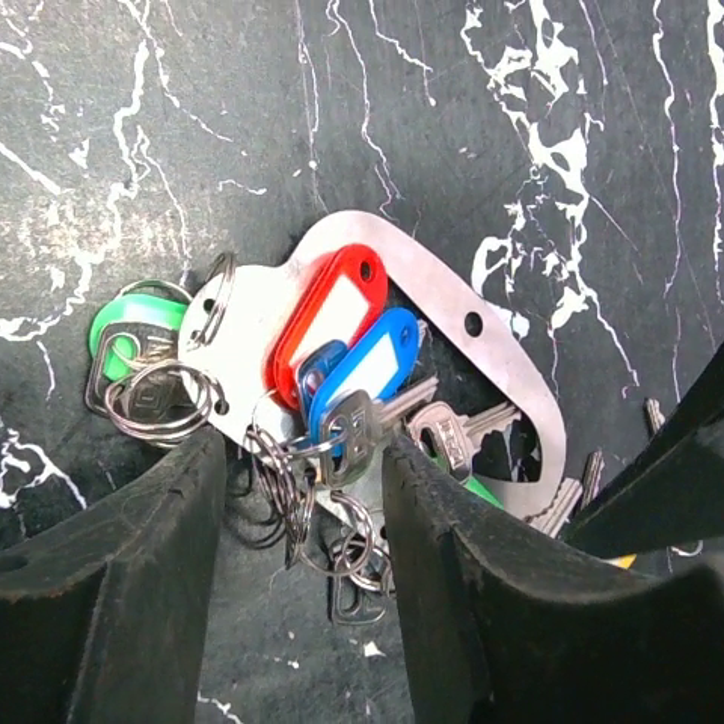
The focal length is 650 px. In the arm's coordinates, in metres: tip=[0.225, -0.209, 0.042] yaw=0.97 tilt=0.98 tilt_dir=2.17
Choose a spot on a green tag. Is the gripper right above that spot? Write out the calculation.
Green tag: pixel (138, 308)
Where the gripper would land: (268, 438)
Error right in the image ≈ -0.031 m
Error up in the image ≈ 0.032 m
Image right, in the arm's axes = (cos(yaw), sin(yaw)) = (cos(0.97), sin(0.97)) = (0.565, 0.825)
Image up, in the arm's axes = (-sin(yaw), cos(yaw)) = (-0.825, 0.565)
Move = error right × image right + error up × image up = -0.031 × (0.565, 0.825) + 0.032 × (-0.825, 0.565) = (-0.044, -0.007) m
New position = tip + move = (0.225, -0.209) + (-0.044, -0.007) = (0.181, -0.216) m
Distance to move = √((-0.044)² + (-0.007)²) = 0.045 m
Lined up (within 0.02 m)? 0.045 ≥ 0.02, so no
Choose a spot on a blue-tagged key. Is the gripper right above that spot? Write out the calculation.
Blue-tagged key: pixel (377, 362)
Where the gripper would land: (268, 438)
Error right in the image ≈ 0.030 m
Error up in the image ≈ 0.020 m
Image right, in the arm's axes = (cos(yaw), sin(yaw)) = (cos(0.97), sin(0.97)) = (0.565, 0.825)
Image up, in the arm's axes = (-sin(yaw), cos(yaw)) = (-0.825, 0.565)
Move = error right × image right + error up × image up = 0.030 × (0.565, 0.825) + 0.020 × (-0.825, 0.565) = (0.000, 0.036) m
New position = tip + move = (0.225, -0.209) + (0.000, 0.036) = (0.225, -0.173) m
Distance to move = √(0.000² + 0.036²) = 0.036 m
Lined up (within 0.02 m)? 0.036 ≥ 0.02, so no
